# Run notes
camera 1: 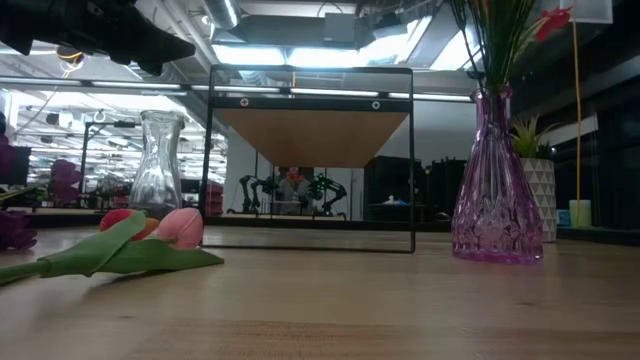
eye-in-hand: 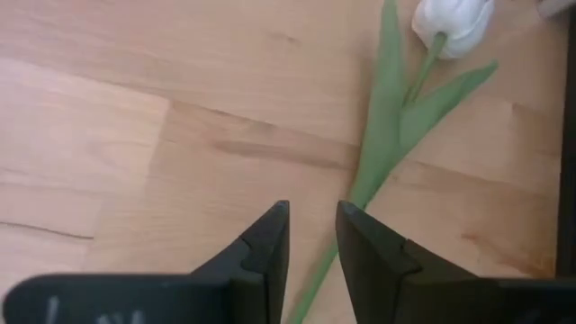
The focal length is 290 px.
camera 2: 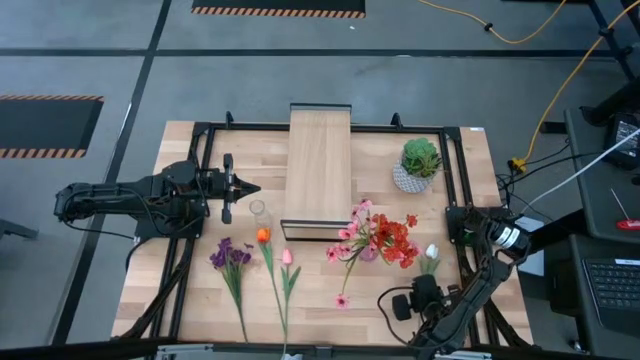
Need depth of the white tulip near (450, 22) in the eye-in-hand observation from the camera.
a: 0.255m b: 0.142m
b
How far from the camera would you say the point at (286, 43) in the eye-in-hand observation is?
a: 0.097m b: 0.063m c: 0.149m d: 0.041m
c
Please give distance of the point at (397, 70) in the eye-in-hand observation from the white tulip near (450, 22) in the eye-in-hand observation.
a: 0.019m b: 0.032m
b
